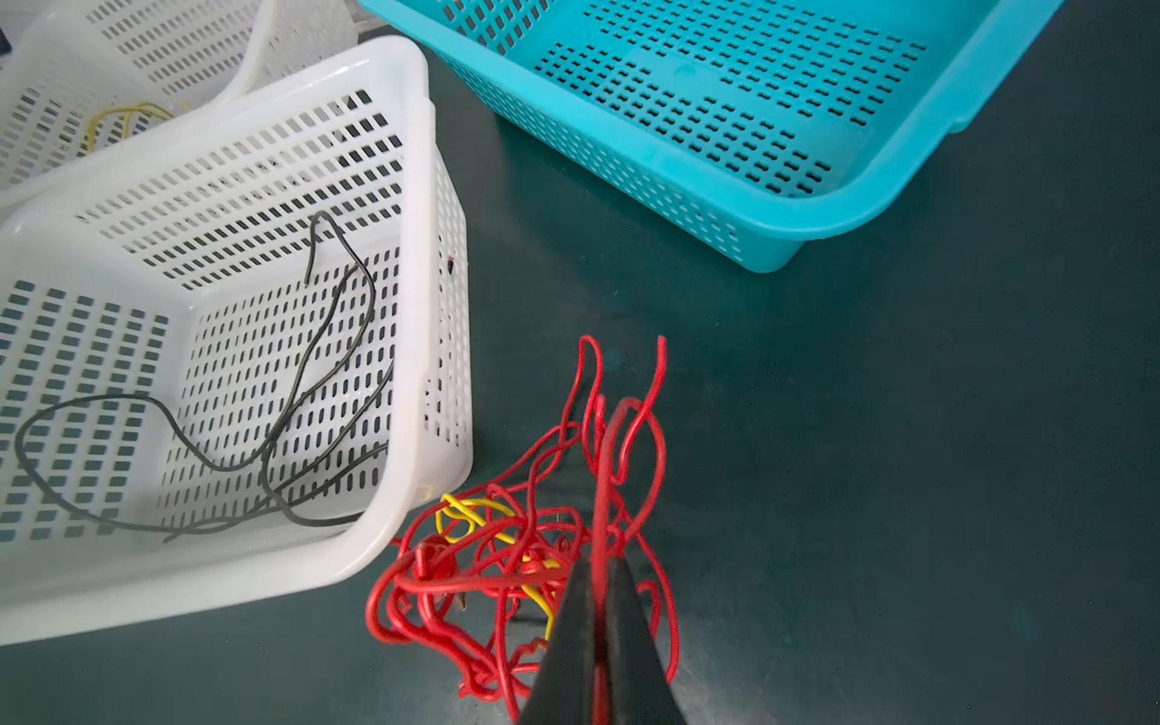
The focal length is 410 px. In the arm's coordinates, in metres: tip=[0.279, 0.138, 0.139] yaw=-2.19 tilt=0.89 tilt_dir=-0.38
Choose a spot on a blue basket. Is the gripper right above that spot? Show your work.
Blue basket: at (763, 116)
Going straight down, the gripper lands at: (665, 557)
Error right in the picture ≈ 0.084 m
Error up in the picture ≈ 0.258 m
Picture right, in the arm's axes = (cos(yaw), sin(yaw)) = (cos(-2.19), sin(-2.19)) = (-0.580, -0.814)
Picture up, in the arm's axes = (-sin(yaw), cos(yaw)) = (0.814, -0.580)
Move = error right × picture right + error up × picture up = 0.084 × (-0.580, -0.814) + 0.258 × (0.814, -0.580) = (0.161, -0.218) m
Goal = tip + move = (0.279, 0.138) + (0.161, -0.218) = (0.440, -0.080) m
Length of the move = √(0.161² + (-0.218)²) = 0.271 m
Lined up (within 0.02 m)? 0.271 ≥ 0.02, so no
